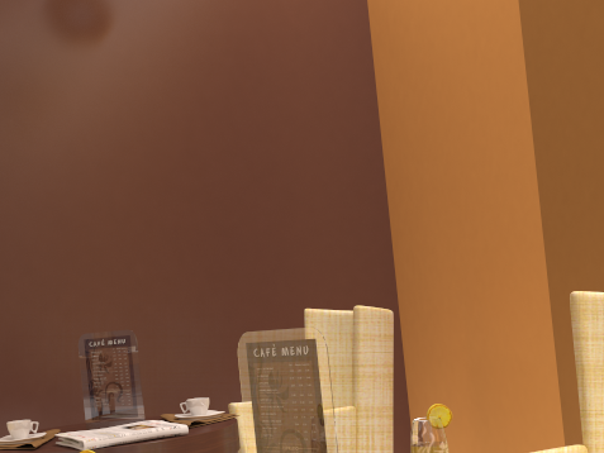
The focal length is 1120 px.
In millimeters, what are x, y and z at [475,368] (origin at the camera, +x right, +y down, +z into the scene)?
(726, 602, 4791)

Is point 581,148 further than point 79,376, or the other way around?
point 79,376

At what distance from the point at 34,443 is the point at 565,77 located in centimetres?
214

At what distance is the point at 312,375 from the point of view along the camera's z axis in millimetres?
1865

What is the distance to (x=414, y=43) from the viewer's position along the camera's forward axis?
5.16m

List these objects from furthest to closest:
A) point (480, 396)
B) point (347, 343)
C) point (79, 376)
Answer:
1. point (79, 376)
2. point (480, 396)
3. point (347, 343)

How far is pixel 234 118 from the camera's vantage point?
544cm

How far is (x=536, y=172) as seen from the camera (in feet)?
13.7

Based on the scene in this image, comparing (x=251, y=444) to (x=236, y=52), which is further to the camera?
(x=236, y=52)

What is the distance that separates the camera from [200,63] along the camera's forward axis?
541cm

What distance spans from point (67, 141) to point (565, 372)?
2480 mm

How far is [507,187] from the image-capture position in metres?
4.40

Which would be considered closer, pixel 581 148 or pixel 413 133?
pixel 581 148

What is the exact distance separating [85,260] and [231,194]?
77cm

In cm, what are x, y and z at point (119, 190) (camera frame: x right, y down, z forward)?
(-86, -17, 524)

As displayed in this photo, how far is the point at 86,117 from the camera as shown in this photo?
5.22 meters

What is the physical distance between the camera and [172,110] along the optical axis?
535 centimetres

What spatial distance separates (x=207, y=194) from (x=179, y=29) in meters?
0.80

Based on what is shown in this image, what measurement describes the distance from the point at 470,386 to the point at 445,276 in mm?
501

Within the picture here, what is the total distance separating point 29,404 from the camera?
197 inches

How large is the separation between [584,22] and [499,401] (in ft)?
5.22

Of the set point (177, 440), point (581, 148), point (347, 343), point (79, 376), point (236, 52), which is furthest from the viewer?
point (236, 52)

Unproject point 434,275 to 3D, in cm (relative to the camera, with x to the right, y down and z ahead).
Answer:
(59, 22, 513)
